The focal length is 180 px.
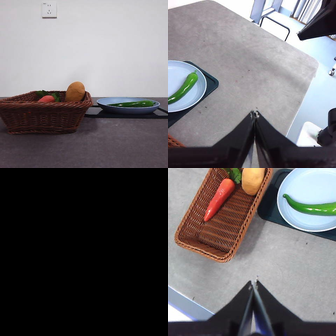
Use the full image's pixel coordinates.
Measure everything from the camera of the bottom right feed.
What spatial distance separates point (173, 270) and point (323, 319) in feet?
1.387

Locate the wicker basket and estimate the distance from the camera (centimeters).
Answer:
(193, 239), 52.2 centimeters

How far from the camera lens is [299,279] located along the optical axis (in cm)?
43.0

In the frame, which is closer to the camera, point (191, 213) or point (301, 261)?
point (301, 261)

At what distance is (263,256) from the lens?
1.555ft

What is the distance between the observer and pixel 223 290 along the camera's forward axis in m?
0.482

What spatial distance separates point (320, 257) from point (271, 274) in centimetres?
12.2

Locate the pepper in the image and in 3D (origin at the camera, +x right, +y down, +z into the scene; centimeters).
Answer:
(316, 207), at (15.2, -10.3, 43.2)

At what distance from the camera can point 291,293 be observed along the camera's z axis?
42.6 cm

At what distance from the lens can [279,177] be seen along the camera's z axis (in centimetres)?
52.7

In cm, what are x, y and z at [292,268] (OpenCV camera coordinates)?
(9.8, 3.9, 44.2)

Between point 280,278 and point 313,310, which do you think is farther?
point 280,278

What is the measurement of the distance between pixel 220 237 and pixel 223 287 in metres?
0.134

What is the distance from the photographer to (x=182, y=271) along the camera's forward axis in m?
0.538

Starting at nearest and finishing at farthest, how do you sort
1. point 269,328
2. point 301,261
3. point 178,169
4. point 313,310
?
point 269,328 < point 313,310 < point 301,261 < point 178,169

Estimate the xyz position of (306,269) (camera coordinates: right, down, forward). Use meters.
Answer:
(0.127, 0.042, 0.431)

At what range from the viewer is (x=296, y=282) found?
430 millimetres

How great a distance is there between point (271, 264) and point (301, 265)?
0.241 ft

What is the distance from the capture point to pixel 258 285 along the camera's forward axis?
0.392ft
